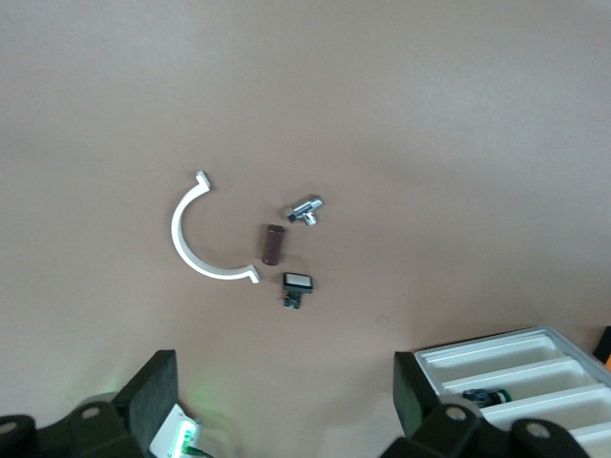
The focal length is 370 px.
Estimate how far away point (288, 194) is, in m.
0.59
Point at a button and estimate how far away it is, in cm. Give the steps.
Location: (484, 396)
Endpoints: (462, 398), (510, 398)
Apparent size = 510 - 462 = 48 px
True size ≈ 8.4 cm
Depth = focal length × true size / apparent size = 370 × 8.4 / 48 = 64.8 cm
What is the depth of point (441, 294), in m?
0.69
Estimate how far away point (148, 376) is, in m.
0.13
